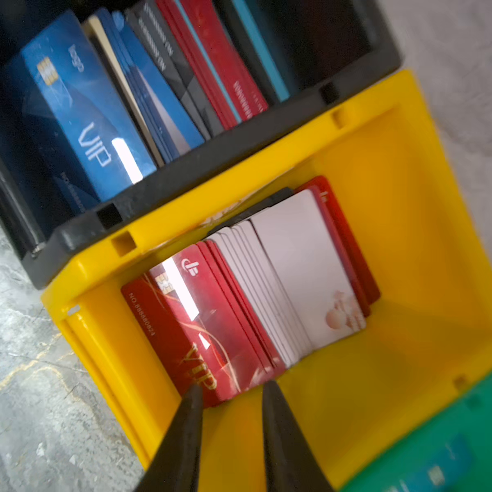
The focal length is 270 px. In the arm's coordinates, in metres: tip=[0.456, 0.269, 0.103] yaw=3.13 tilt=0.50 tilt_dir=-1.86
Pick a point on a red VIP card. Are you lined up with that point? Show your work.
Red VIP card: pixel (196, 341)
Going straight down, the gripper lands at: (210, 336)
Offset right in the picture ≈ -0.008 m
Offset up in the picture ≈ -0.003 m
Picture right, in the arm's axes = (cos(yaw), sin(yaw)) = (cos(3.13), sin(3.13)) = (-1.000, 0.012)
Picture up, in the arm's axes = (-sin(yaw), cos(yaw)) = (-0.012, -1.000)
Move = offset right × picture right + offset up × picture up = -0.008 × (-1.000, 0.012) + (-0.003) × (-0.012, -1.000) = (0.008, 0.003) m
Goal = tip + move = (0.456, 0.269) + (0.008, 0.003) = (0.464, 0.272) m
Length of the move = √(0.008² + 0.003²) = 0.009 m
Lined up (within 0.02 m)? 0.009 < 0.02, so yes
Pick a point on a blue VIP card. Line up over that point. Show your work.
Blue VIP card: pixel (93, 128)
Going straight down, the gripper lands at: (210, 336)
Offset right in the picture ≈ -0.062 m
Offset up in the picture ≈ 0.107 m
Picture right, in the arm's axes = (cos(yaw), sin(yaw)) = (cos(3.13), sin(3.13)) = (-1.000, 0.012)
Picture up, in the arm's axes = (-sin(yaw), cos(yaw)) = (-0.012, -1.000)
Move = offset right × picture right + offset up × picture up = -0.062 × (-1.000, 0.012) + 0.107 × (-0.012, -1.000) = (0.061, -0.108) m
Goal = tip + move = (0.456, 0.269) + (0.061, -0.108) = (0.517, 0.161) m
Length of the move = √(0.061² + (-0.108)²) = 0.124 m
Lined up to begin with (within 0.02 m)? 0.124 ≥ 0.02, so no
